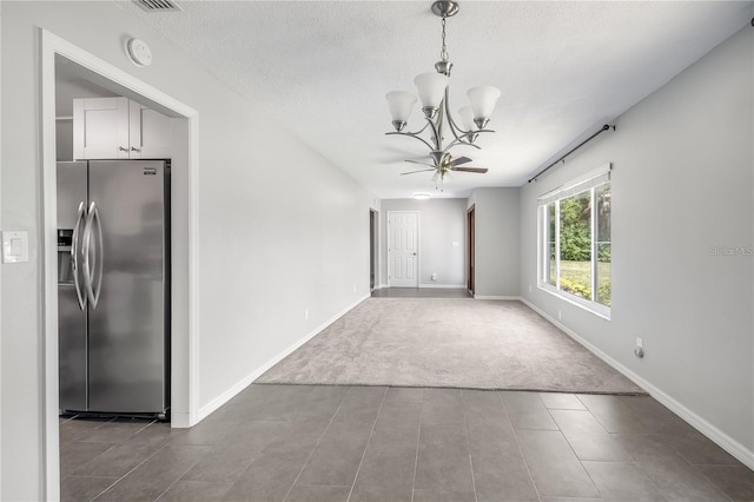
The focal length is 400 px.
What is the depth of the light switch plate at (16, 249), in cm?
154.3
